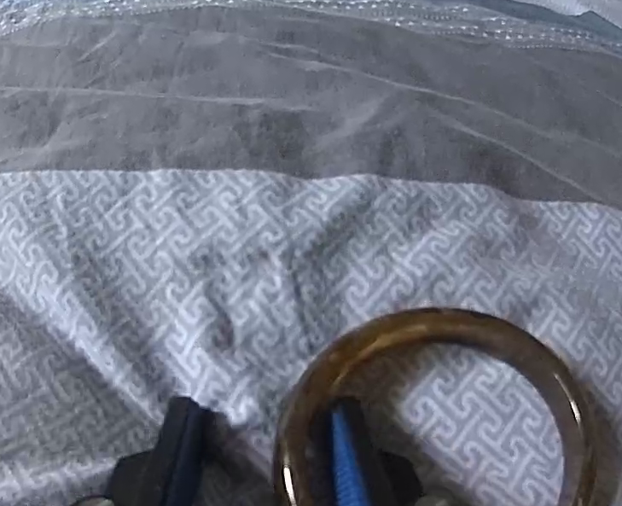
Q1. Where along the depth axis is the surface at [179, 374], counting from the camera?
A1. ~0.108 meters

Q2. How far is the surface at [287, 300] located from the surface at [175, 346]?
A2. ~0.029 meters

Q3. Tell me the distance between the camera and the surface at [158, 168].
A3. ~0.146 meters

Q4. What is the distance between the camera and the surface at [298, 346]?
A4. ~0.117 meters

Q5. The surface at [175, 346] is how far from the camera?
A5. ~0.112 meters

